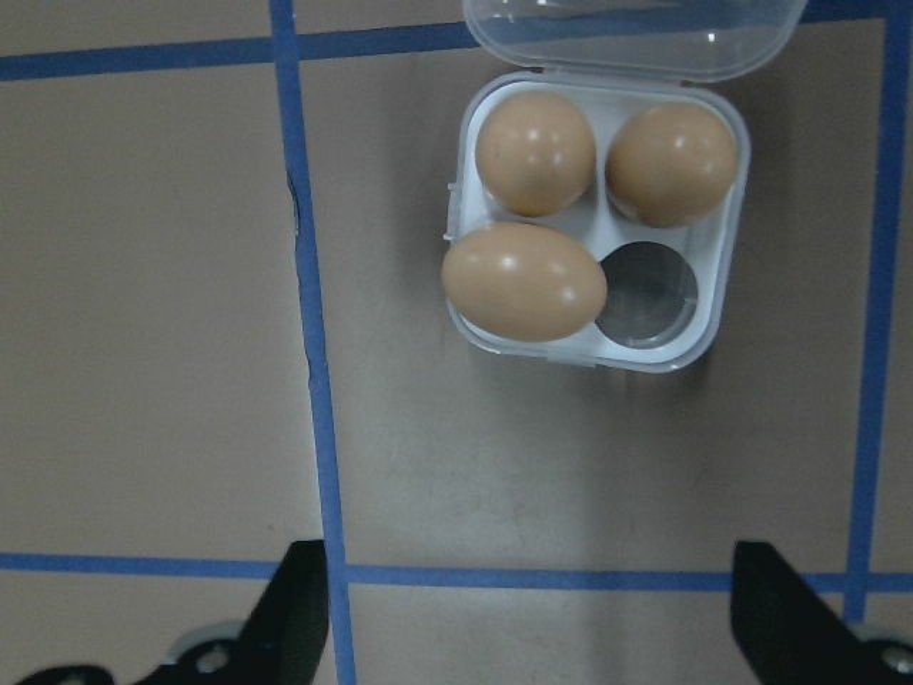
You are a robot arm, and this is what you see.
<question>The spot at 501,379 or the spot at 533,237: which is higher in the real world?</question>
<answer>The spot at 533,237</answer>
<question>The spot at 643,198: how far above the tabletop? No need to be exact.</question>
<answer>5 cm</answer>
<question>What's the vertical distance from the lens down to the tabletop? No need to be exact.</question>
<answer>28 cm</answer>
